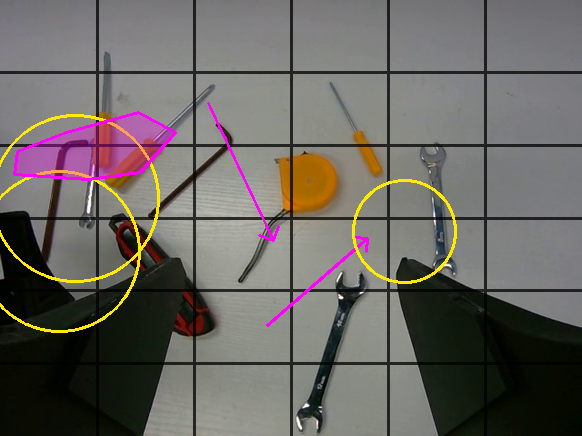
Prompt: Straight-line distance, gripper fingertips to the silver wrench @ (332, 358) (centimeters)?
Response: 20.8 centimetres

